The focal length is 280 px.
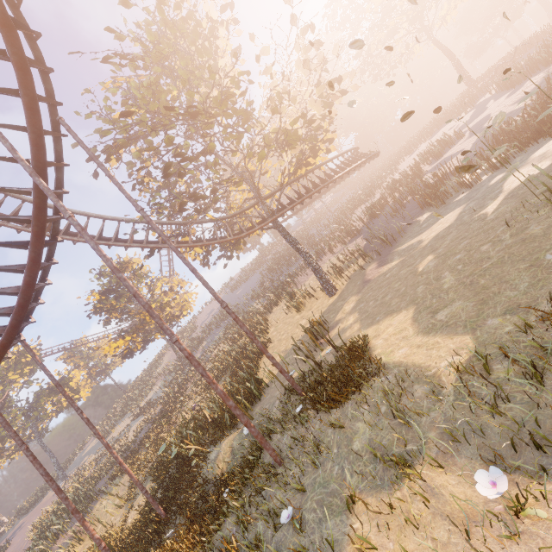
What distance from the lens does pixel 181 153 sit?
13.4 meters

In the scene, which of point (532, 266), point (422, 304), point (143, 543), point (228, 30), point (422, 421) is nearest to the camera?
point (422, 421)

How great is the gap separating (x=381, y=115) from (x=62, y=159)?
72279mm

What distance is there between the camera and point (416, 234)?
15.9 metres

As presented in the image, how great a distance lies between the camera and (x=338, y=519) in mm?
4184

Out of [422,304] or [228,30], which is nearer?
[422,304]

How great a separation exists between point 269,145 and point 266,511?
14.9 m

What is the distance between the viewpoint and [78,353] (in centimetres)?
5391

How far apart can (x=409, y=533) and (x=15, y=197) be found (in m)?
22.1

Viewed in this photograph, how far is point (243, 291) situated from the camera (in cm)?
5072

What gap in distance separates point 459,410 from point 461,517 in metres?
1.44

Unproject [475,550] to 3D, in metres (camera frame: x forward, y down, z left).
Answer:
(2.70, 2.68, -1.95)

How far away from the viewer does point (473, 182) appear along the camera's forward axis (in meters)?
15.8

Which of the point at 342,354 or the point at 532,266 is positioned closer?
the point at 532,266

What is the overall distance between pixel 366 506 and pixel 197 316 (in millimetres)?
65607

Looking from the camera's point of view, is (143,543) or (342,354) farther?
(143,543)

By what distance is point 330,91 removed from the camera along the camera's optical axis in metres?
15.8

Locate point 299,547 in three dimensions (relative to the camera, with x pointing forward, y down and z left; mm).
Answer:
(4246, 4173, -365)

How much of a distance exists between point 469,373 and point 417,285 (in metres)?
5.21

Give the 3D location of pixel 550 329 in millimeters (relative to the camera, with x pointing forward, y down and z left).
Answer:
(4242, 829, -4222)

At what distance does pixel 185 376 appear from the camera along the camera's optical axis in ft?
109

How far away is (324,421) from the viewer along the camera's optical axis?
251 inches

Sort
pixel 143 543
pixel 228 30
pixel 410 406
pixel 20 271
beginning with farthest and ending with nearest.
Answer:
pixel 228 30 > pixel 143 543 > pixel 20 271 > pixel 410 406
